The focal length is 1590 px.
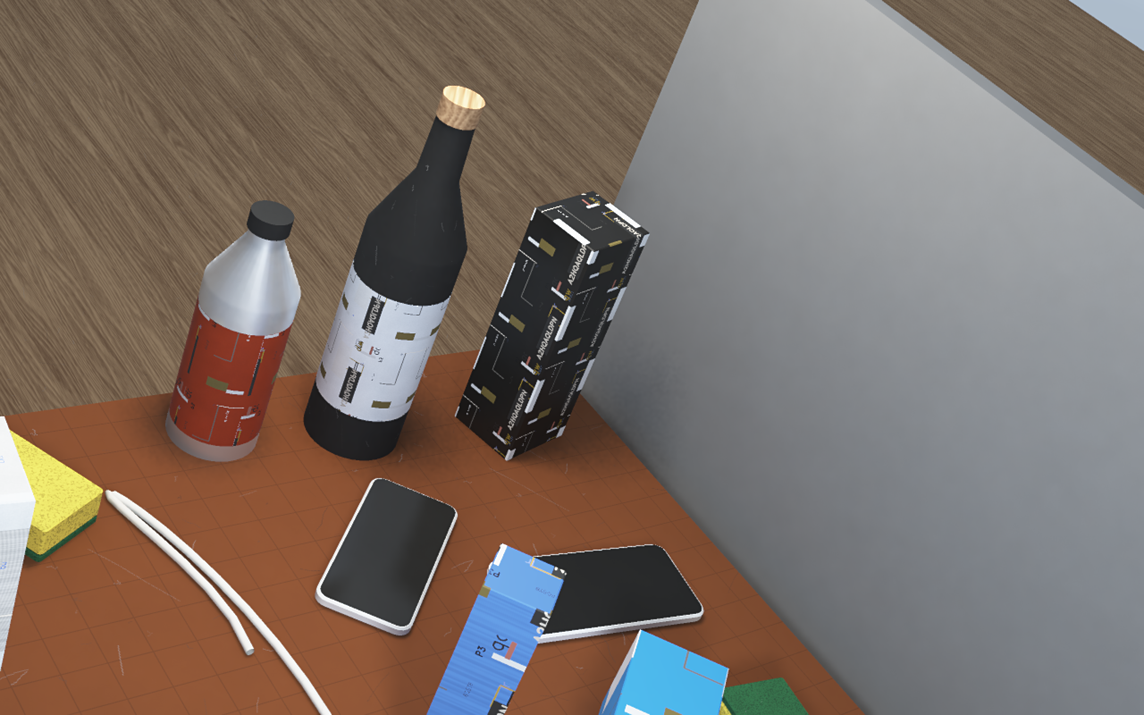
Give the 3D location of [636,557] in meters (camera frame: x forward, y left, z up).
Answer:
(1.227, -0.050, -0.155)

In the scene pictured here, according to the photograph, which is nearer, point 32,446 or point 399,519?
point 32,446

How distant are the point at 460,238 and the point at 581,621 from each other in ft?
0.951

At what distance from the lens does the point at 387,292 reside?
1132 mm

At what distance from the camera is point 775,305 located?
4.135ft

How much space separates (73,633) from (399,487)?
0.930ft

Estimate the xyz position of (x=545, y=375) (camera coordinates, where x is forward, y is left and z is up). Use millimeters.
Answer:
(1237, 21, -14)

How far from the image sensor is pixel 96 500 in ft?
3.459

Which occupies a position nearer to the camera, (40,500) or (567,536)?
(40,500)

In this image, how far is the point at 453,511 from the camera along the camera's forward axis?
47.07 inches

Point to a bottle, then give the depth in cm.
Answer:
(236, 340), 110.0 cm

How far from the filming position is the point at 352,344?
45.80 inches

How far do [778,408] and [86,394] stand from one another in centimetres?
118.5

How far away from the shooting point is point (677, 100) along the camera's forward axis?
1.318 m

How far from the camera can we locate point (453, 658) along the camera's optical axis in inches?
35.82

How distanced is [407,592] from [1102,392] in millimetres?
491

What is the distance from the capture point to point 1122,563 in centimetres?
105.1
